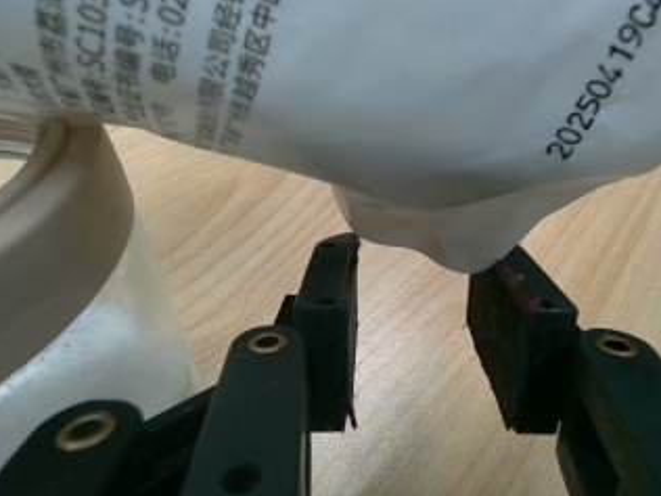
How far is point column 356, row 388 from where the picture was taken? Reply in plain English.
The image puts point column 356, row 388 at a depth of 5.6 inches.
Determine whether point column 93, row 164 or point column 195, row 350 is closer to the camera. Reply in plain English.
The nearer to the camera, of point column 93, row 164 and point column 195, row 350, is point column 93, row 164.
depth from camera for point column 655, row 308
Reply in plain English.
Point column 655, row 308 lies at roughly 6.3 inches from the camera.
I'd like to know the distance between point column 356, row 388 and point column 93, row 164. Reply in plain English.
distance from point column 356, row 388 to point column 93, row 164 is roughly 4.0 inches
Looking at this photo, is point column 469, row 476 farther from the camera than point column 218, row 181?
No
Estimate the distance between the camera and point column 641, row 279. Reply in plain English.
Measured from the camera, point column 641, row 279 is 6.7 inches away.
